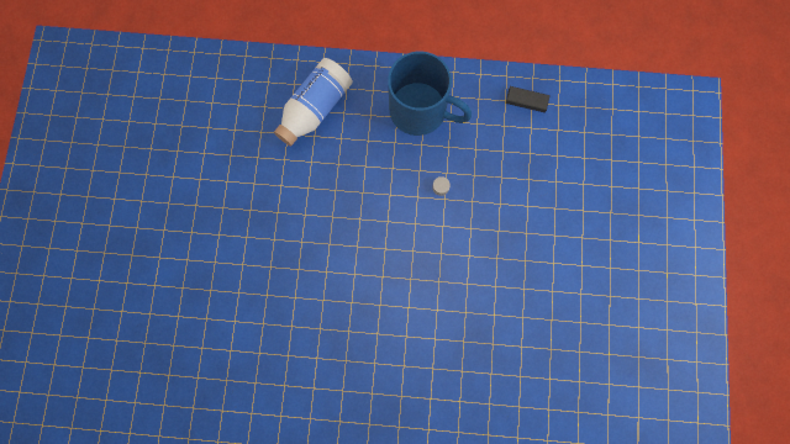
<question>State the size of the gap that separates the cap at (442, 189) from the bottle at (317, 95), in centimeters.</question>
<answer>17 cm.</answer>
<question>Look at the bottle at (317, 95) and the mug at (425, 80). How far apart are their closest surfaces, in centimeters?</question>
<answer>6 cm.</answer>
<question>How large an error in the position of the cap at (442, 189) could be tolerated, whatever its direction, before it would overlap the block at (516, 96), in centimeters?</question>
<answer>14 cm.</answer>
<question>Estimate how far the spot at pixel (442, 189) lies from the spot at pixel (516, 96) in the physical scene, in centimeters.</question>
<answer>17 cm.</answer>
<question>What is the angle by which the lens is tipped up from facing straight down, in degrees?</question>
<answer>12°.</answer>
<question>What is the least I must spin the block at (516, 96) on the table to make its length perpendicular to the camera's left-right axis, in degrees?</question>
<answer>74°.</answer>
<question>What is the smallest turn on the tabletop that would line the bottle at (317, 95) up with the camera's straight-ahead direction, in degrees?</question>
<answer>38°.</answer>
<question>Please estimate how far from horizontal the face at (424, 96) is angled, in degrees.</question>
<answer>0°.</answer>
